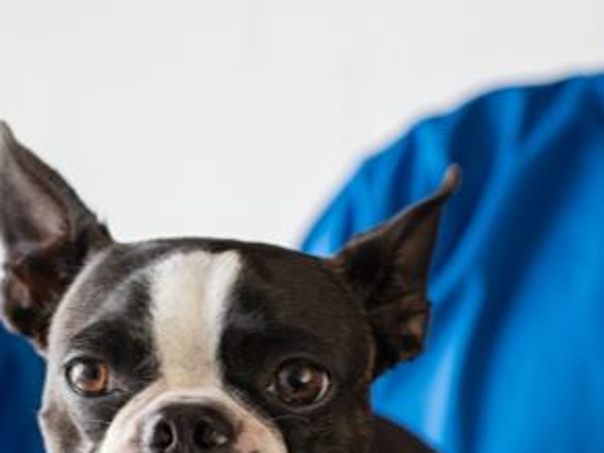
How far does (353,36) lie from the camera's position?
1964 mm

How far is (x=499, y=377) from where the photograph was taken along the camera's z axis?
1.22 meters

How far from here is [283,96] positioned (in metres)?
1.99

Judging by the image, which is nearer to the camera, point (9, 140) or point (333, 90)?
point (9, 140)

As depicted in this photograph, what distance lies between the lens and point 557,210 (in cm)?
126

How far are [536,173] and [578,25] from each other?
0.63 metres

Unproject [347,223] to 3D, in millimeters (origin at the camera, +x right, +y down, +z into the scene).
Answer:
(27, -2, 1220)

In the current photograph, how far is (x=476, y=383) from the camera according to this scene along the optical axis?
1.21 meters

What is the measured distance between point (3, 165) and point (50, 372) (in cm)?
8

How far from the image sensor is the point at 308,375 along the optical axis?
0.71 m

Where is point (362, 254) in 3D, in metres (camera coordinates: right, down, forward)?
(0.02, 0.01, 0.74)

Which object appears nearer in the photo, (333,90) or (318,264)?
(318,264)

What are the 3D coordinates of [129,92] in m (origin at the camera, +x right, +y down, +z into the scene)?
(-0.17, -0.13, 2.05)

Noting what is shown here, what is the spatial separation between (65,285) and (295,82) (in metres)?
1.25

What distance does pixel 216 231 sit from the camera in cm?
195

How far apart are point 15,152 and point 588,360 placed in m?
0.56

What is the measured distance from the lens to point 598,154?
1.27m

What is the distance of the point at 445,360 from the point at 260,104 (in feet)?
2.66

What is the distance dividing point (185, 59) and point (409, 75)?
24 cm

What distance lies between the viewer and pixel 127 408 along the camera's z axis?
0.70 metres

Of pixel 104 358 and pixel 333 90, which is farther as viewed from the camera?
pixel 333 90
